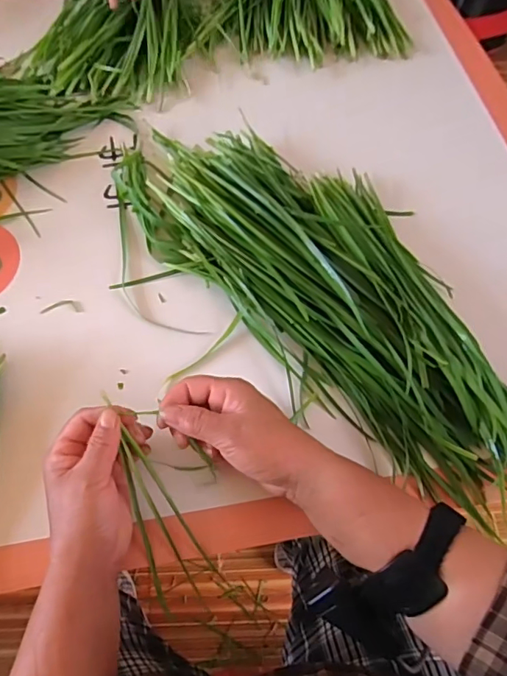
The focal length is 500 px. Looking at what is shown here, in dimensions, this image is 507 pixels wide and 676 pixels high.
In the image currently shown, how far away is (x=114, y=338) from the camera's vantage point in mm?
443

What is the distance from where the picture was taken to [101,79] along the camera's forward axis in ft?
1.941

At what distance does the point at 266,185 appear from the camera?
0.478 m

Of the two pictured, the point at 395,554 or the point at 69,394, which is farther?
the point at 69,394

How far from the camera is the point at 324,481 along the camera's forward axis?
32.7 cm

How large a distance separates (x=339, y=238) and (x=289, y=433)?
201 millimetres

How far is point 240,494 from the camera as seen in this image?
0.382m

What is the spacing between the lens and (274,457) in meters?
0.330

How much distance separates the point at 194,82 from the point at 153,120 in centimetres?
7.4

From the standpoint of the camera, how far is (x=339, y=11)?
0.634m

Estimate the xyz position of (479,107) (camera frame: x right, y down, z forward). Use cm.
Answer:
(23.2, -23.2, 58.1)

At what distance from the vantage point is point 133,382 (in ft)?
1.389

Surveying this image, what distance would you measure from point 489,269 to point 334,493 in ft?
0.951

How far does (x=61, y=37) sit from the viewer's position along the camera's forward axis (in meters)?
0.629

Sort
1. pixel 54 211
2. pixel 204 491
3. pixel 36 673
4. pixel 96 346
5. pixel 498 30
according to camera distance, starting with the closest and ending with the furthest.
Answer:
pixel 36 673 → pixel 204 491 → pixel 96 346 → pixel 54 211 → pixel 498 30

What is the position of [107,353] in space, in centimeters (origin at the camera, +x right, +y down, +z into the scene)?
(-13.1, 1.6, 43.6)

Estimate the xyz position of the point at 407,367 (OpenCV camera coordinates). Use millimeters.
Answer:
(120, 27, 405)

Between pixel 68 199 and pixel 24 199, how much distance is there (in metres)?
0.045

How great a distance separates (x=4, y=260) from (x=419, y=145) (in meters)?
0.435

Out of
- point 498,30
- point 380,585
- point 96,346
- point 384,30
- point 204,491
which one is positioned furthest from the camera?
point 498,30

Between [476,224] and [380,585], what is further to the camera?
[476,224]

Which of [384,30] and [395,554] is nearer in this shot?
[395,554]

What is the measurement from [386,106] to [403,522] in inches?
17.65
